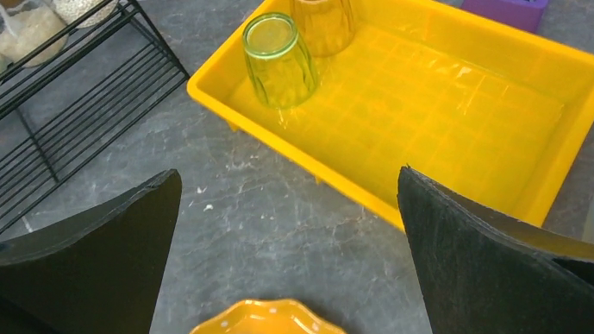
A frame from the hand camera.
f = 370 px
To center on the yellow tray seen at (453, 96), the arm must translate right.
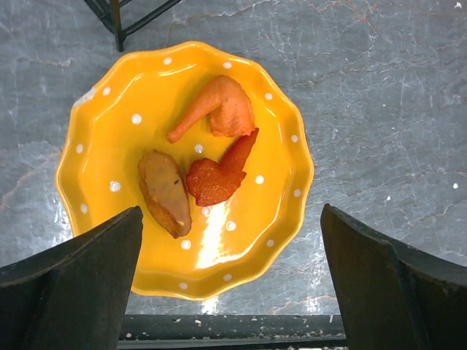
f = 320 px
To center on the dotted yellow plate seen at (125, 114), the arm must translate left.
